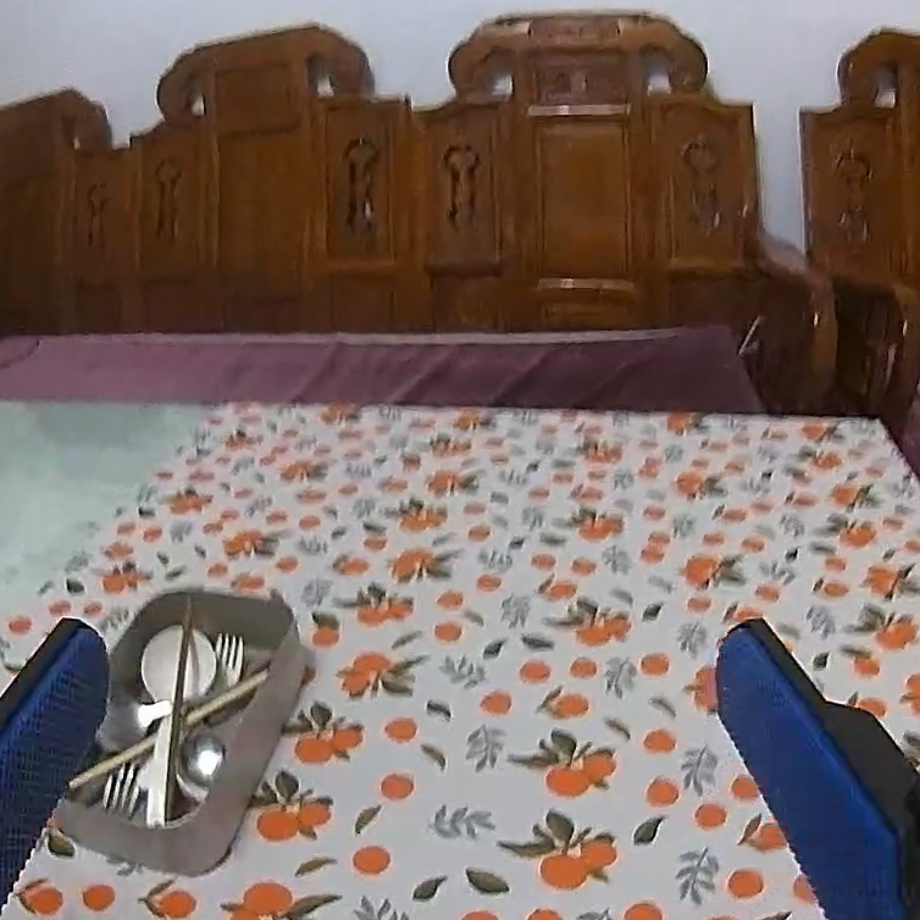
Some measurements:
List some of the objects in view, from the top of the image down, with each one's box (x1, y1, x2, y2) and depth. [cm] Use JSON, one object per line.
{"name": "gray plastic tray", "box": [56, 591, 309, 876], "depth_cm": 36.4}
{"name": "silver spoon", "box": [178, 727, 227, 800], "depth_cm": 44.8}
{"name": "silver fork", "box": [100, 758, 146, 819], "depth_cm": 41.6}

